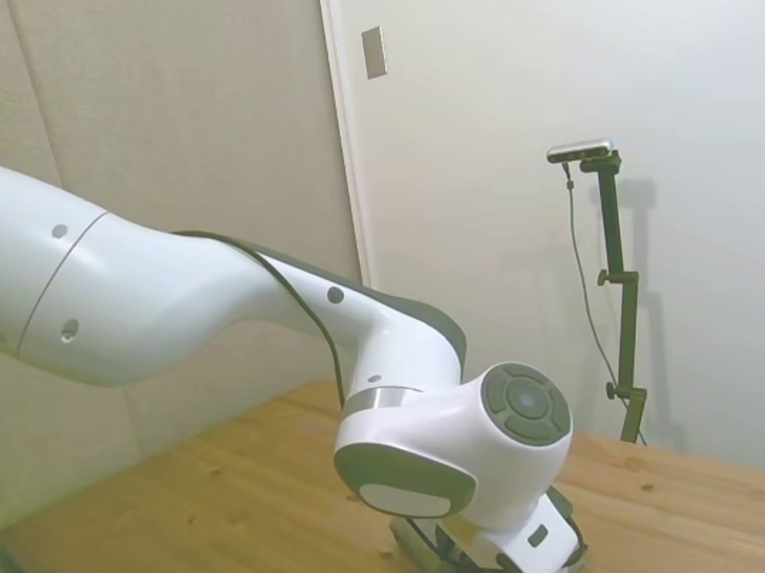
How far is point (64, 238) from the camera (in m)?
0.324
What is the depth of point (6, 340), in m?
0.326
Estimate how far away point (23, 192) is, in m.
0.327
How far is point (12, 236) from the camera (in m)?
0.311
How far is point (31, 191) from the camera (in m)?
0.331
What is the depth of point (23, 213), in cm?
31.8
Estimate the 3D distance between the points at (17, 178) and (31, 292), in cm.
7.6
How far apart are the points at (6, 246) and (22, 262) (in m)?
0.011
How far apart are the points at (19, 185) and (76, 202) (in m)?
0.030
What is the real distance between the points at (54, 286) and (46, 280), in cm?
1.9
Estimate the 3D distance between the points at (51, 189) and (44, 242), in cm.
4.6
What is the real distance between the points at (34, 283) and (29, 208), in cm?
4.5
